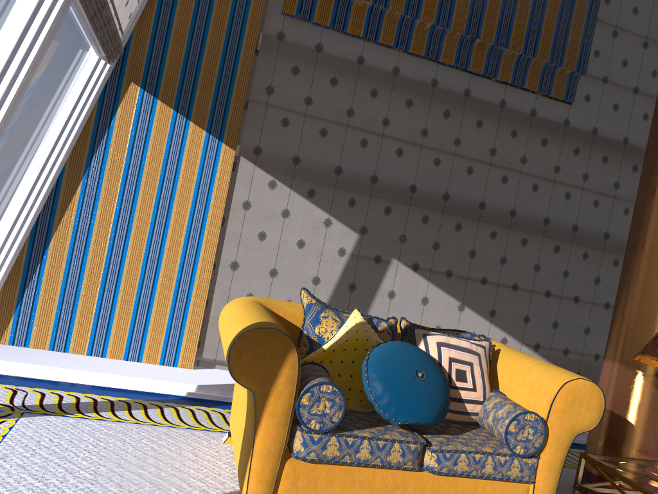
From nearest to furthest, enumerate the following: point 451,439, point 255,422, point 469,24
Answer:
point 255,422 → point 451,439 → point 469,24

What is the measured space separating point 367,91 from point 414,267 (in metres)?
1.50

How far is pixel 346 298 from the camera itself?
4.66 meters

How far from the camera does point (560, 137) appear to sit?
511 cm

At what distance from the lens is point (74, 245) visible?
406 centimetres

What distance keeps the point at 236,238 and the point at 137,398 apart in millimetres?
1359

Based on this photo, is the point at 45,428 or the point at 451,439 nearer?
the point at 451,439

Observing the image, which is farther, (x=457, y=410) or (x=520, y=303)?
(x=520, y=303)

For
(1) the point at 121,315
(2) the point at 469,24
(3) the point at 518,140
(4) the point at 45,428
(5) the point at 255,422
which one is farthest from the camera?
(3) the point at 518,140

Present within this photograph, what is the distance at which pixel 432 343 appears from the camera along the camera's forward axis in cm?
300

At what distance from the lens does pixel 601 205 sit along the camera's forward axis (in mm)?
5268

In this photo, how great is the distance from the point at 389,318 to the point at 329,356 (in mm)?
532

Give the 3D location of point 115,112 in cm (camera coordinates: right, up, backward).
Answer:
(-161, 100, -408)

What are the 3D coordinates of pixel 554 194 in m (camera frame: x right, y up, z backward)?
(1.92, 0.53, -5.13)

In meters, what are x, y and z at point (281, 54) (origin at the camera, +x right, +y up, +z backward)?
(-0.46, 1.53, -4.40)

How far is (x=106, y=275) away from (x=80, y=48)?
2321 centimetres

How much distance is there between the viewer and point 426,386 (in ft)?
8.66

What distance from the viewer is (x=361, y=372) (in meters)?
2.81

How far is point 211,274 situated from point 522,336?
2780mm

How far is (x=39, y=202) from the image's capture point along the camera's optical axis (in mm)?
3896

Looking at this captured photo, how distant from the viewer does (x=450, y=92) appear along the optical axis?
15.7 ft

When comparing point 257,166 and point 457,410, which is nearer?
point 457,410

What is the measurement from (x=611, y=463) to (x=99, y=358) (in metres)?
8.98
